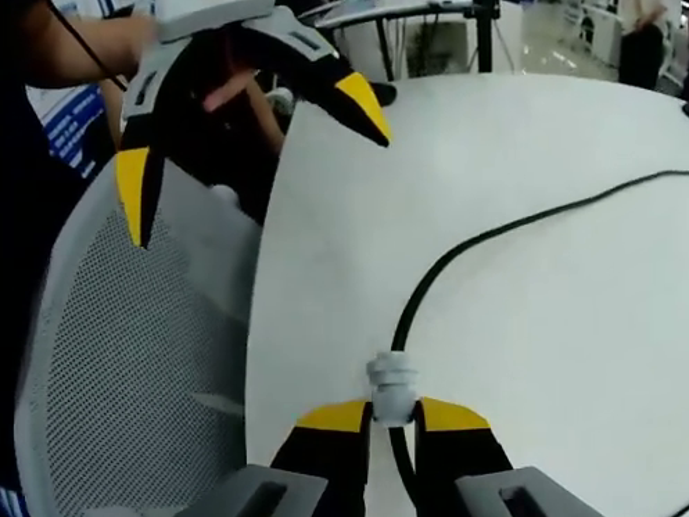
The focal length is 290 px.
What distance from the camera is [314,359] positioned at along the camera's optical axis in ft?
0.69

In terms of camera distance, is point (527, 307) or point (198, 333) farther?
point (198, 333)

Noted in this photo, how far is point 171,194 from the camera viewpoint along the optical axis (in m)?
0.25

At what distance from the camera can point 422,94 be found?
40.6 centimetres

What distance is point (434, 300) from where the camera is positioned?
0.21 m

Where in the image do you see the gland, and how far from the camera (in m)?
[391, 388], 0.109 m

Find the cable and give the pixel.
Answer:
(459, 248)

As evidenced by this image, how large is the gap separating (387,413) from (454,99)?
440 millimetres

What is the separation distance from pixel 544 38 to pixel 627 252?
178.05 inches

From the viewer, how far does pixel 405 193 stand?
285 millimetres

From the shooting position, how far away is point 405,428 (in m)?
0.17

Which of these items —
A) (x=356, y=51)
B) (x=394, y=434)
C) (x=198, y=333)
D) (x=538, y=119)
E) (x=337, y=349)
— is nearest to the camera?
(x=394, y=434)

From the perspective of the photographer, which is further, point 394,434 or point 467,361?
point 467,361

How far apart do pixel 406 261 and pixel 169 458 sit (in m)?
0.27

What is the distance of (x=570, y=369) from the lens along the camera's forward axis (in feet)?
0.50

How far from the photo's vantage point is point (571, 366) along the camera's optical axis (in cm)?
15.2

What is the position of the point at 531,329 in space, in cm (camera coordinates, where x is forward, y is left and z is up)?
(17.8, -13.5, -5.3)

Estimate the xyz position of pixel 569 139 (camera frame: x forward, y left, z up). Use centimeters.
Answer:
(27.8, -28.9, 16.0)

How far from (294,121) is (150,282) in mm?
344
